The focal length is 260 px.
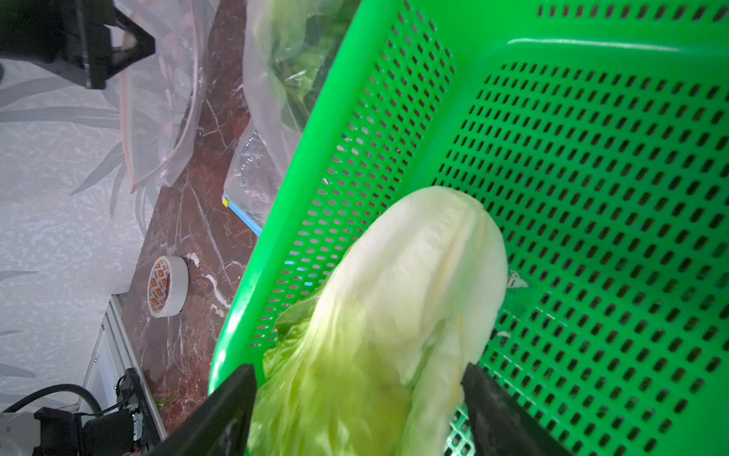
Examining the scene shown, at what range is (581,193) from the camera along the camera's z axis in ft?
0.509

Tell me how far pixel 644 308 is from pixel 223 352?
0.254 m

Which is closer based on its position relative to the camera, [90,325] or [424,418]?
[424,418]

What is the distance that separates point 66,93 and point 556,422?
772mm

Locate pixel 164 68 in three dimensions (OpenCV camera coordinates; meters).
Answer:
(-0.399, -0.315, 0.535)

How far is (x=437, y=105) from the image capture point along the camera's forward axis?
0.650ft

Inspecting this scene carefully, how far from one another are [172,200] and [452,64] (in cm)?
52.7

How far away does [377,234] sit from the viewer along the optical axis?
0.134 metres

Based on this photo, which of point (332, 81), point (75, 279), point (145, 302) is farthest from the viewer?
point (75, 279)

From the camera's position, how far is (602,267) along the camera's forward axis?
145 millimetres

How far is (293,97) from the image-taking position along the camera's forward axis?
0.204 m

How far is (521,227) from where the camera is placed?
169mm

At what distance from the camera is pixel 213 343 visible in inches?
14.07

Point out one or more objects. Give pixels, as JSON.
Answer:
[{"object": "tape roll", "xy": [167, 285]}]

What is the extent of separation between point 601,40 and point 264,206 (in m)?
0.329

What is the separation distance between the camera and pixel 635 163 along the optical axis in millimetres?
144

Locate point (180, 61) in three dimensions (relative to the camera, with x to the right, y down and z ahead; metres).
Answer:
(-0.377, -0.337, 0.548)

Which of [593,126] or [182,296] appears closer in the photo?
[593,126]
